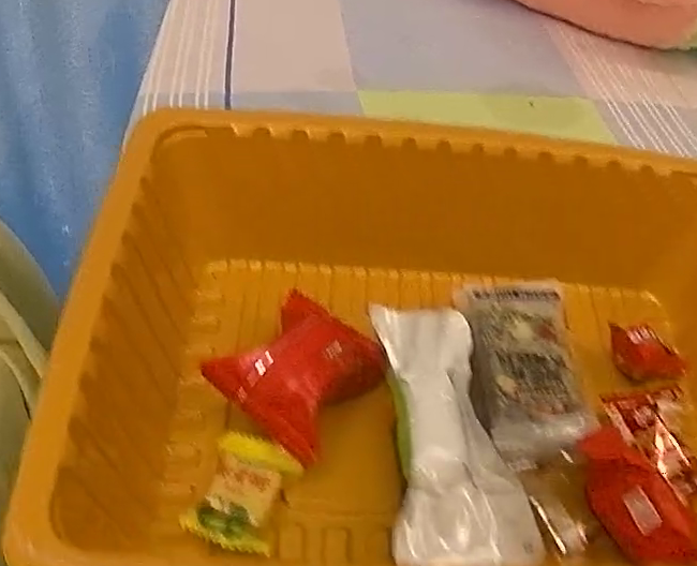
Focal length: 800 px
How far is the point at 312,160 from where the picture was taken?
~33.9 centimeters.
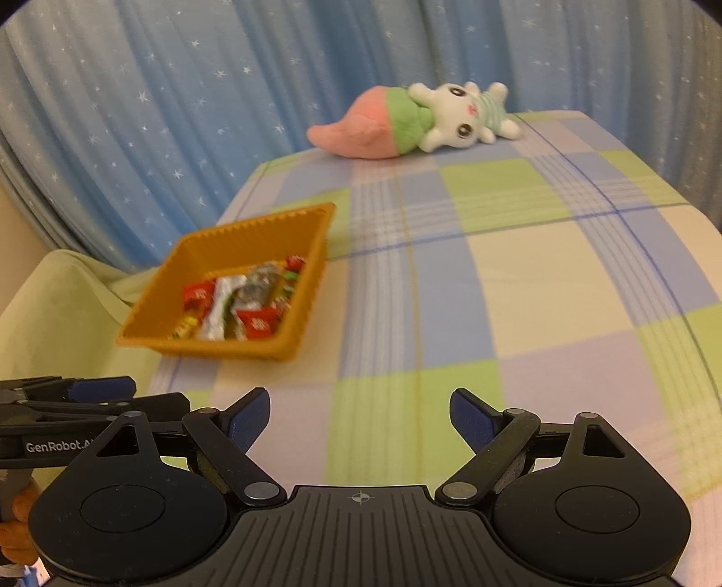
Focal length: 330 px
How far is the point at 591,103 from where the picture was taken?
~62.2 centimeters.
